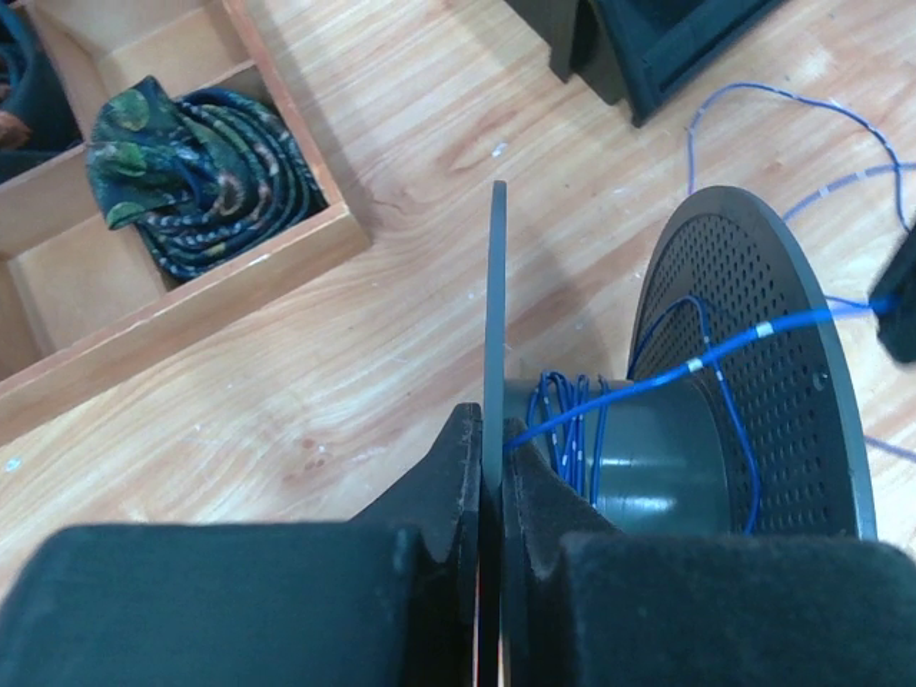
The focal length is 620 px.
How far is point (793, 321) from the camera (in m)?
0.13
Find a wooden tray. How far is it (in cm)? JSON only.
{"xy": [32, 308], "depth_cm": 31.3}
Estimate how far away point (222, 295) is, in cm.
28.1
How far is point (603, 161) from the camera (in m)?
0.32
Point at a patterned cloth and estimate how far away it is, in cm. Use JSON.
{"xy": [201, 178], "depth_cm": 26.3}
